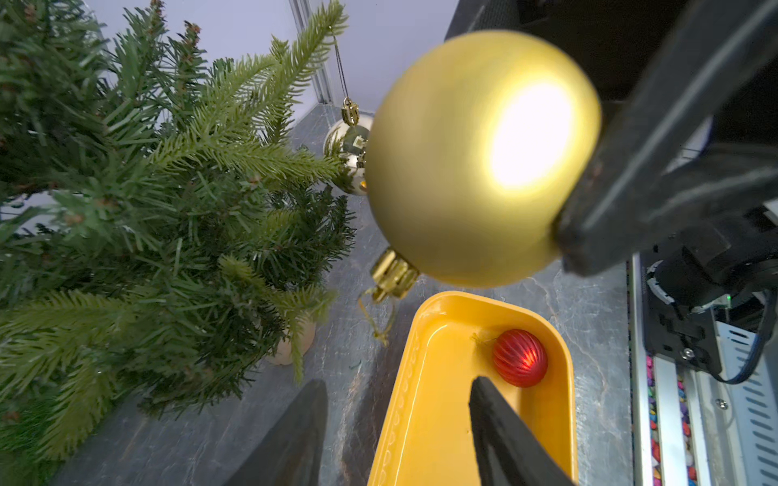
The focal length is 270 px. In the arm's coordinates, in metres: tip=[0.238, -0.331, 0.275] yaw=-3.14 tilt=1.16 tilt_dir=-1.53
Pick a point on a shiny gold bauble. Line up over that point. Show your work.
Shiny gold bauble: pixel (347, 135)
Going straight down, the gripper lands at: (414, 450)
Offset right in the picture ≈ -0.034 m
Offset up in the picture ≈ 0.161 m
Picture right, in the arm's axes = (cos(yaw), sin(yaw)) = (cos(-3.14), sin(-3.14)) = (-1.000, -0.002)
Picture up, in the arm's axes = (-sin(yaw), cos(yaw)) = (0.002, -1.000)
Move = offset right × picture right + offset up × picture up = -0.034 × (-1.000, -0.002) + 0.161 × (0.002, -1.000) = (0.034, -0.161) m
New position = tip + move = (0.238, -0.331) + (0.034, -0.161) = (0.272, -0.492) m
Distance to move = √(0.034² + (-0.161)²) = 0.165 m
Lined up to begin with (within 0.02 m)? 0.165 ≥ 0.02, so no
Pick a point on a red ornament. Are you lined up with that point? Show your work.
Red ornament: pixel (520, 357)
Going straight down, the gripper lands at: (414, 450)
Offset right in the picture ≈ 0.119 m
Offset up in the picture ≈ 0.074 m
Picture right, in the arm's axes = (cos(yaw), sin(yaw)) = (cos(-3.14), sin(-3.14)) = (-1.000, -0.002)
Picture up, in the arm's axes = (-sin(yaw), cos(yaw)) = (0.002, -1.000)
Move = offset right × picture right + offset up × picture up = 0.119 × (-1.000, -0.002) + 0.074 × (0.002, -1.000) = (-0.119, -0.074) m
New position = tip + move = (0.238, -0.331) + (-0.119, -0.074) = (0.119, -0.405) m
Distance to move = √((-0.119)² + (-0.074)²) = 0.140 m
Lined up (within 0.02 m)? 0.140 ≥ 0.02, so no
